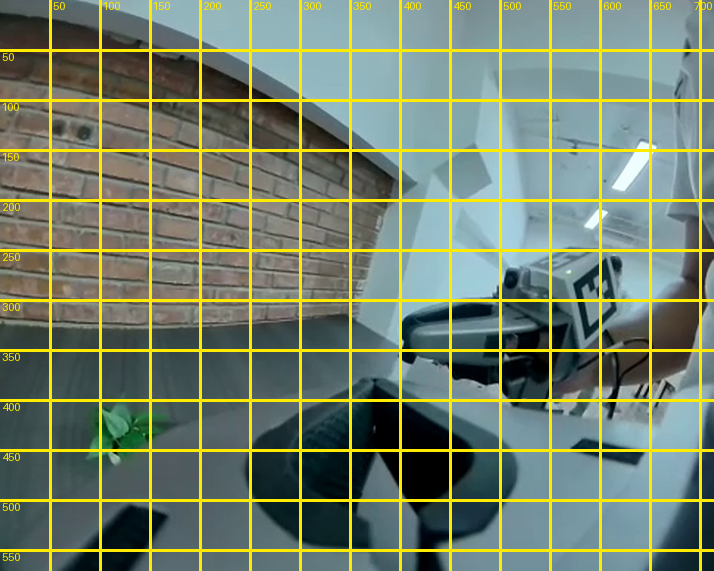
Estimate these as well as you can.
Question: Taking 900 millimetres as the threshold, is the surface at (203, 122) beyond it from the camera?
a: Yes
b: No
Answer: b

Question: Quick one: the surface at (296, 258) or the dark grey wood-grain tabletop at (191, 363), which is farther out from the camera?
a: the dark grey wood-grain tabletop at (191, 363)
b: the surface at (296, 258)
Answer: b

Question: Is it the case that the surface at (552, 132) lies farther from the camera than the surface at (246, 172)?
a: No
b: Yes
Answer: b

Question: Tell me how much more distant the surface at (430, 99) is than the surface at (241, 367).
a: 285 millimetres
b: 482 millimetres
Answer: a

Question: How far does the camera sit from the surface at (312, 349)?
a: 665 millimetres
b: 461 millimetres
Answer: a

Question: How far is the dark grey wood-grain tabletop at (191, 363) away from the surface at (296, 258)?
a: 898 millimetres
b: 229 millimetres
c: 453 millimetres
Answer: c

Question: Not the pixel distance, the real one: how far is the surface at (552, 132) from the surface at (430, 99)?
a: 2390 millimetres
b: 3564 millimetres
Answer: a

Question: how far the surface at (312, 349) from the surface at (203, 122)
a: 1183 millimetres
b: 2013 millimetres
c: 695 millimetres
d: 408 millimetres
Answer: c

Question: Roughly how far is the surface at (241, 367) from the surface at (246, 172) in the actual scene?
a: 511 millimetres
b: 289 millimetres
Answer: a

